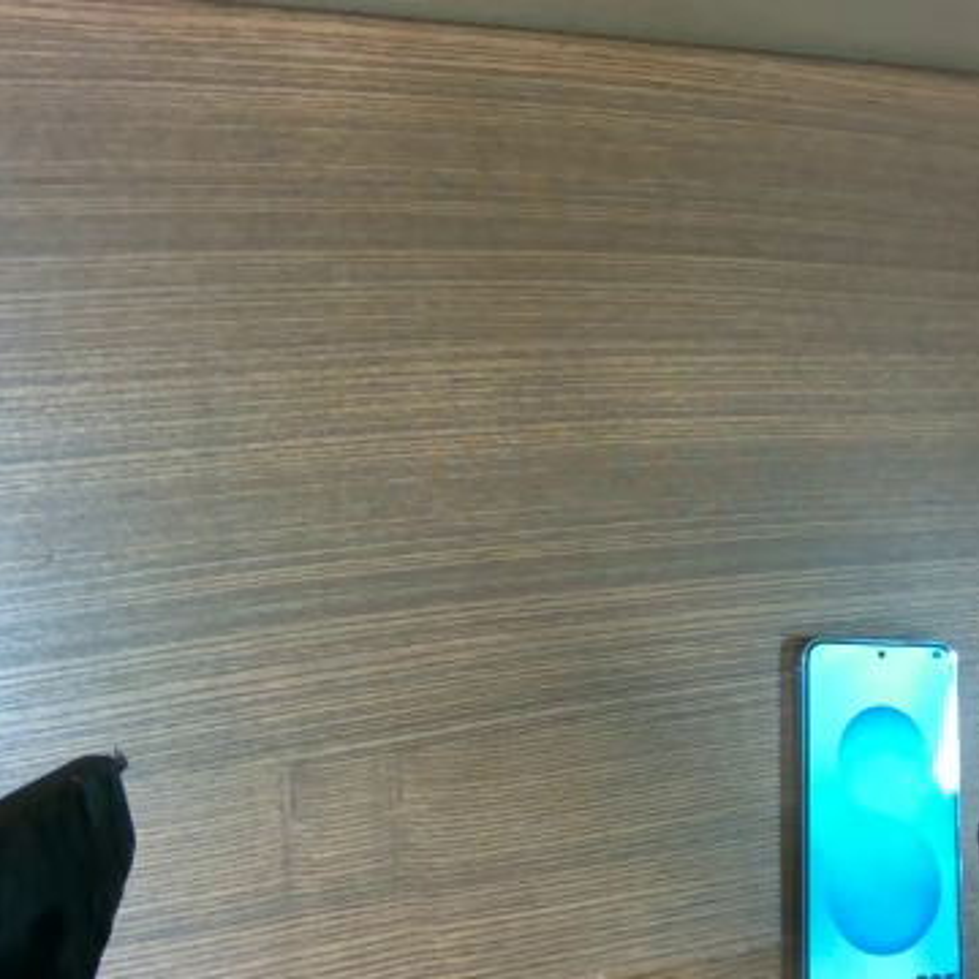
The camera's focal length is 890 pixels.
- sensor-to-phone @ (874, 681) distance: 357 millimetres
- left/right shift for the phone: Right by 126 millimetres
